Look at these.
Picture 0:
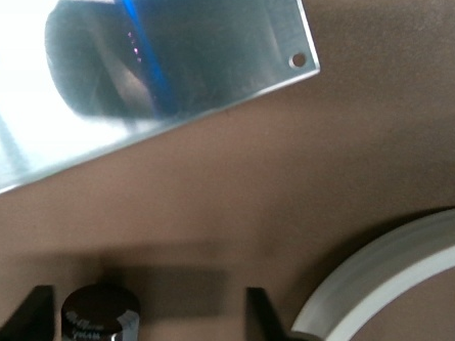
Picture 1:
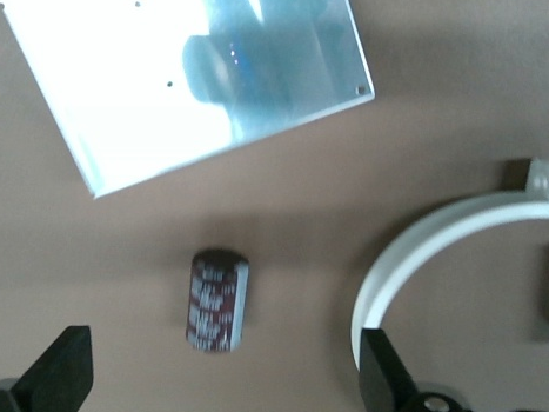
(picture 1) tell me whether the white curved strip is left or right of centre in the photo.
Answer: right
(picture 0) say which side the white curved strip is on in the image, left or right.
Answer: right
